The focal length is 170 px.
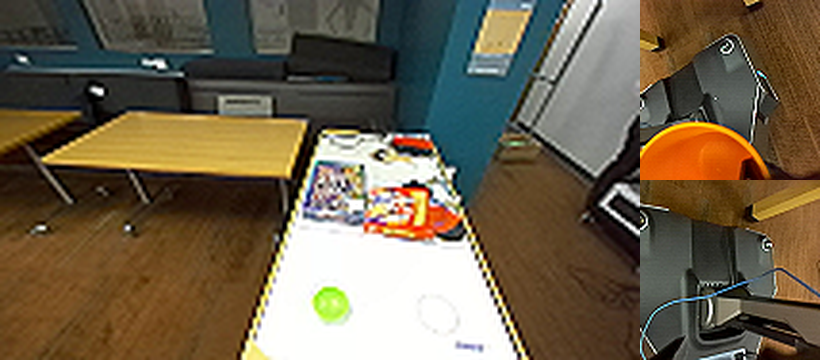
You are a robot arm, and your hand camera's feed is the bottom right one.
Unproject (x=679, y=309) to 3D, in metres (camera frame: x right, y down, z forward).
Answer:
(-0.153, 0.118, 0.510)

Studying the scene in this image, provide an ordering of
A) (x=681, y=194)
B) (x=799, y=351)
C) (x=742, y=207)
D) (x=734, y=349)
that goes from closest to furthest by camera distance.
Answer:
(x=799, y=351)
(x=734, y=349)
(x=681, y=194)
(x=742, y=207)

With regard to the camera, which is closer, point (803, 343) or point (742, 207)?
point (803, 343)

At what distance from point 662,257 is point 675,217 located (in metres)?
0.143

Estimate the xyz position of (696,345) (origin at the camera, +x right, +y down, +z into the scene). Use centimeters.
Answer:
(-10.4, 23.4, 52.7)

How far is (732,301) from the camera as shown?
440 millimetres

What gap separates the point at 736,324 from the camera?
1.442 feet

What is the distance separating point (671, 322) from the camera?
1.612 feet

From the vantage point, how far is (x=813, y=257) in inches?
65.32

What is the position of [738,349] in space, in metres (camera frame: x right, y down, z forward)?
(0.029, 0.286, 0.632)

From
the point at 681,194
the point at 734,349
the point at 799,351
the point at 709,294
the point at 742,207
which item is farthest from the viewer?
the point at 742,207

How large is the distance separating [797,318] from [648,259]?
1.321ft

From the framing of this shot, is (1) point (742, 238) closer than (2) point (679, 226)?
No

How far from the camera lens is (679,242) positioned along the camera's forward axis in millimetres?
540

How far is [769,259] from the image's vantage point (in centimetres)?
81.1

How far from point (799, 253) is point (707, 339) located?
1.247 meters

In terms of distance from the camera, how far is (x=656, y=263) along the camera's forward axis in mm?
487

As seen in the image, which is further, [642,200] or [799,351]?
[642,200]

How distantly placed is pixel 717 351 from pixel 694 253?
1.114 feet

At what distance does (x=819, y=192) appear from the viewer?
821 mm

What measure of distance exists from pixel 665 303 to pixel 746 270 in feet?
1.145

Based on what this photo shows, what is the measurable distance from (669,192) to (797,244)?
3.662 ft

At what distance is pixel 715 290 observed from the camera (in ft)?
1.768
